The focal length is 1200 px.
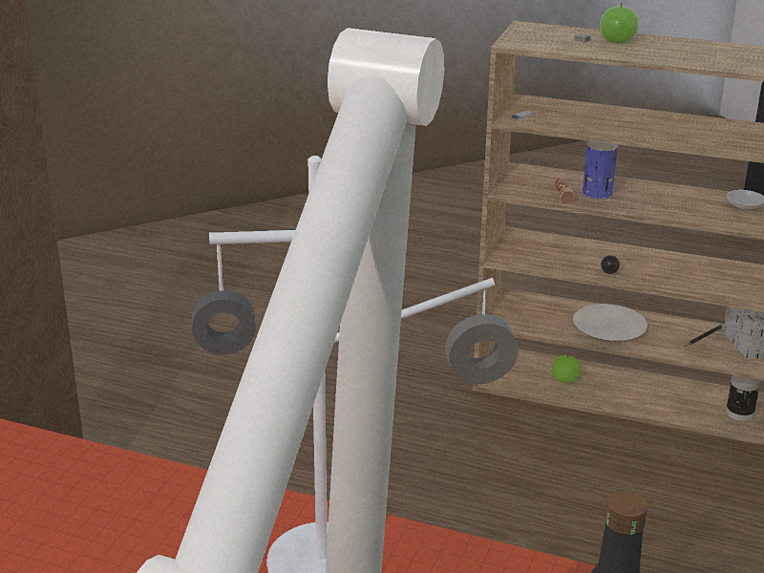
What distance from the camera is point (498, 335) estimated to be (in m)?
1.156

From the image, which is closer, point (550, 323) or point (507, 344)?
point (507, 344)

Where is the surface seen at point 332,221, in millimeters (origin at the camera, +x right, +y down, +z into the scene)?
(-30, -39, 718)

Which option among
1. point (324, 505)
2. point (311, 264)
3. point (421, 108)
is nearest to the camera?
point (311, 264)

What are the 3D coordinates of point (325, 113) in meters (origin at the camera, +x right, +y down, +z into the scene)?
(-0.181, -0.553, 3.816)

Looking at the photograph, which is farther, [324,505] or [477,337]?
[324,505]

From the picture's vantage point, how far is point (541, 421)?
2.783 metres

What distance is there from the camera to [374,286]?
826 mm

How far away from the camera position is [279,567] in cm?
126.2

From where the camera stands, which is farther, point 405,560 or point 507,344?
point 405,560

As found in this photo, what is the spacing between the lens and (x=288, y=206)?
12.527 feet

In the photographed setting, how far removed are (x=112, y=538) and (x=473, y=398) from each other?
1627 mm

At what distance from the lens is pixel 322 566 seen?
4.145ft

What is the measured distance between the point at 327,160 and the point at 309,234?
0.188ft

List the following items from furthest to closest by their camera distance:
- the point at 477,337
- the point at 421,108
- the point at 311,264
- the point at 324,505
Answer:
the point at 324,505 > the point at 477,337 > the point at 421,108 > the point at 311,264

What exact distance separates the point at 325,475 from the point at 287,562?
0.385 ft

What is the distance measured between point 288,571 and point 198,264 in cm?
227.9

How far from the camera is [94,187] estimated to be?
3.570 metres

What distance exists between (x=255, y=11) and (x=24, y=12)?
1608 mm

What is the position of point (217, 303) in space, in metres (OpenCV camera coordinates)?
(-0.151, 0.015, 1.094)

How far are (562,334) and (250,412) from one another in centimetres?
217.9

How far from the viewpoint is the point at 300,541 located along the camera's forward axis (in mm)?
1298

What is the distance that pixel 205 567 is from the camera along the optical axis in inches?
24.24
